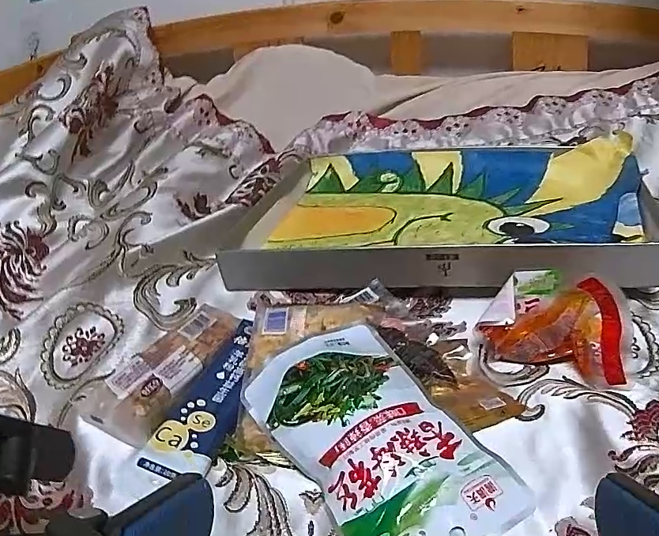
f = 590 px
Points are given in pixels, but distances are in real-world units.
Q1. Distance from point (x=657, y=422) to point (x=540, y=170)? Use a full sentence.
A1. distance from point (x=540, y=170) to point (x=657, y=422) is roughly 37.6 centimeters

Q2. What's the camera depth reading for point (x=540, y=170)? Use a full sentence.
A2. The camera is separated from point (x=540, y=170) by 60.3 centimeters.

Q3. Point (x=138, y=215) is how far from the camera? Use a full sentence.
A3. In camera coordinates, point (x=138, y=215) has a depth of 58.6 centimeters.

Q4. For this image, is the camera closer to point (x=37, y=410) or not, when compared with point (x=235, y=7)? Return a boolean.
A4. true

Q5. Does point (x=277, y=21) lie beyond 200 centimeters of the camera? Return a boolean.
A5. false

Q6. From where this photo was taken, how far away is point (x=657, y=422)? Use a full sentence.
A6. In camera coordinates, point (x=657, y=422) has a depth of 28.4 centimeters.

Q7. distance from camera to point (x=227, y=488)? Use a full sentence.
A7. Measured from the camera, point (x=227, y=488) is 29.9 centimeters away.

